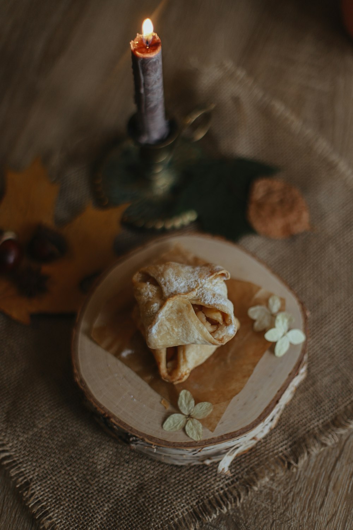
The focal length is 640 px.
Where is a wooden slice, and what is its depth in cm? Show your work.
Position in the image: (147, 404)
Edge pixels: (76, 375), (306, 358)
Size in the image = √((306 − 76)² + (375 − 358)²) = 231 px
Actual size ≈ 17.2 cm
Depth = focal length × actual size ÷ size in the image = 640 × 17.2 ÷ 231 = 47.7 cm
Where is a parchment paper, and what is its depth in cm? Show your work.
Position in the image: (204, 376)
Edge pixels: (91, 336), (259, 358)
Size in the image = √((259 − 91)² + (358 − 336)²) = 169 px
Actual size ≈ 12.8 cm
Depth = focal length × actual size ÷ size in the image = 640 × 12.8 ÷ 169 = 48.5 cm
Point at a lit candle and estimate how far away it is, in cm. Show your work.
Position in the image: (148, 86)
Edge pixels: (146, 18), (152, 142)
Size in the image = √((152 − 146)² + (142 − 18)²) = 124 px
Actual size ≈ 9.6 cm
Depth = focal length × actual size ÷ size in the image = 640 × 9.6 ÷ 124 = 49.5 cm
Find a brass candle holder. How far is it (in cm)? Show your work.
Position in the image: (151, 172)
Edge pixels: (123, 221), (214, 106)
Size in the image = √((214 − 123)² + (221 − 106)²) = 147 px
Actual size ≈ 13.9 cm
Depth = focal length × actual size ÷ size in the image = 640 × 13.9 ÷ 147 = 60.5 cm
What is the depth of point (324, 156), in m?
0.625
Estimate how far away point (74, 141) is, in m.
0.636
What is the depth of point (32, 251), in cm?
55.8
